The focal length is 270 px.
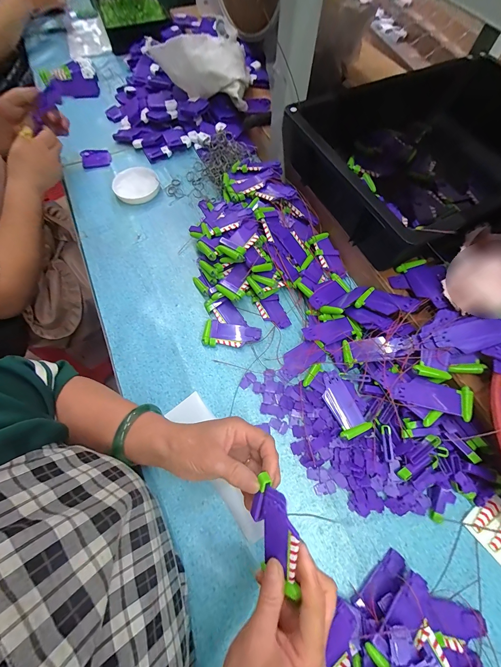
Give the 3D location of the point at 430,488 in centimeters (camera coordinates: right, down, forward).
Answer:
(22.9, 19.8, 34.3)

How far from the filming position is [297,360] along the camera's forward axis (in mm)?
410

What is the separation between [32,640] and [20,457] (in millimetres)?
117

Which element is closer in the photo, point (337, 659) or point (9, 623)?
point (9, 623)

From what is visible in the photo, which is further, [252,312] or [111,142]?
[111,142]

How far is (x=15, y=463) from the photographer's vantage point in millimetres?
207

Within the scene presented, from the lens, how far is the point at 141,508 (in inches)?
10.02

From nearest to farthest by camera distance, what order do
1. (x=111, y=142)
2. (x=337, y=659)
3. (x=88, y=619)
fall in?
(x=88, y=619) → (x=337, y=659) → (x=111, y=142)

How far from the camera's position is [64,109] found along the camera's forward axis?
0.537 meters

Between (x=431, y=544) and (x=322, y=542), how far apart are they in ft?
0.433

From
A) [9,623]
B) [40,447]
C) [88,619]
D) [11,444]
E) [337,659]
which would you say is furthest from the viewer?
[337,659]

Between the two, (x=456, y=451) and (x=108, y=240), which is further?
(x=108, y=240)

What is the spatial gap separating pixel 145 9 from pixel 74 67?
34.8 centimetres

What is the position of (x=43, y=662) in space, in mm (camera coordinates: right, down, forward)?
(-104, 166, 135)

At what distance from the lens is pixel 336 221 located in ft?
1.503

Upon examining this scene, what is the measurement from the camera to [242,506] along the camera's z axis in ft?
1.120

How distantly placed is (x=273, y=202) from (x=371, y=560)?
538 mm

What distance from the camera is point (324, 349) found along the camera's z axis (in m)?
0.405

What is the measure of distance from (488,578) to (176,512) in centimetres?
37.6

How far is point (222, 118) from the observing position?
1.927 ft

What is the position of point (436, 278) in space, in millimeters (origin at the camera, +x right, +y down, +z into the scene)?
(267, -80, 388)

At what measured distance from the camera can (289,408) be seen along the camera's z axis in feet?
1.268

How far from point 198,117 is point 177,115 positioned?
0.198 feet
